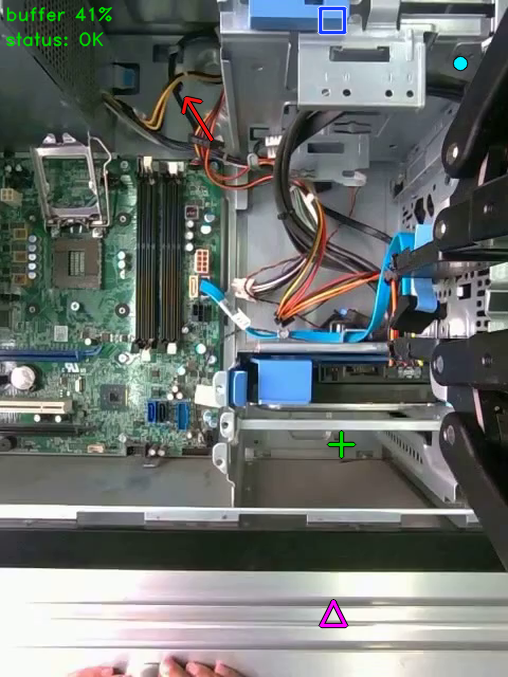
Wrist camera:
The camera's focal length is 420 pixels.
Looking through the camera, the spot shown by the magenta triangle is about 36.9 cm away.
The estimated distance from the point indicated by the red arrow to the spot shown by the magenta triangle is 46.5 cm.
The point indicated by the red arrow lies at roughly 35.0 cm from the camera.
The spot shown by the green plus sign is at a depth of 36.0 cm.
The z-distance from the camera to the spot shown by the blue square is 18.9 cm.
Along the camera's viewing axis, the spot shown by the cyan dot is 21.4 cm out.
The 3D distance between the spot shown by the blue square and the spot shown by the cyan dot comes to 7.5 cm.
